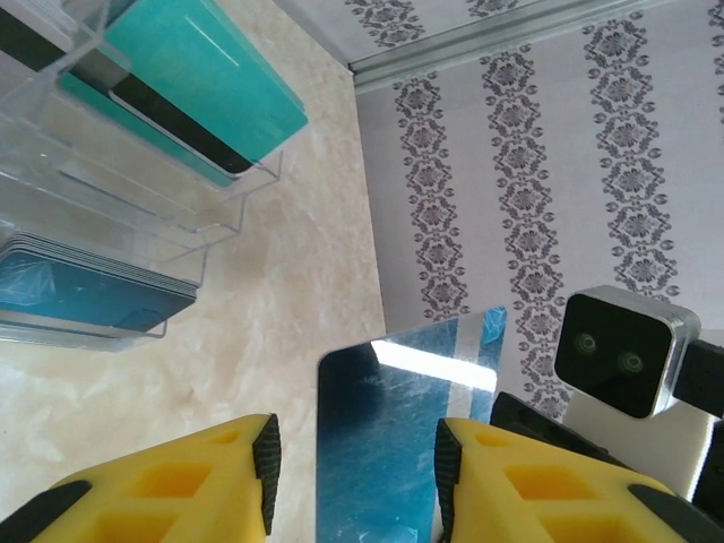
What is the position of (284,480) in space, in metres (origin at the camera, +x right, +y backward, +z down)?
(-0.057, -0.359, 0.166)

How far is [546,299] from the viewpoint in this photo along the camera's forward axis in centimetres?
62.4

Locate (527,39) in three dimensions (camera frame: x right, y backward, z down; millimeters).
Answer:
(238, -606, -325)

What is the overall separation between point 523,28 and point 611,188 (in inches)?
9.62

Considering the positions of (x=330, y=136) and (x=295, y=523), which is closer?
(x=295, y=523)

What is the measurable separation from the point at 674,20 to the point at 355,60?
416 mm

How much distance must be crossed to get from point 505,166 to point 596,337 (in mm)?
510

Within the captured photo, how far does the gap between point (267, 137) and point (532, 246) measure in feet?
1.709

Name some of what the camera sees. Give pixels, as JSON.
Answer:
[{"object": "blue credit card", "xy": [390, 436]}]

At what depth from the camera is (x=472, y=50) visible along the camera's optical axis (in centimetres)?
62.7

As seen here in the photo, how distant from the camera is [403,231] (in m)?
0.699

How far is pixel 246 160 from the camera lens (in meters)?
0.203

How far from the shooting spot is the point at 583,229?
1.976ft

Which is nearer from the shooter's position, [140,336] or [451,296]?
[140,336]

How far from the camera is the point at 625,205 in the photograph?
582mm

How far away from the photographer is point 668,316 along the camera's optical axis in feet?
0.518

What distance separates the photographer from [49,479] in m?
0.195

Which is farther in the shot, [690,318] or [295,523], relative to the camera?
[295,523]
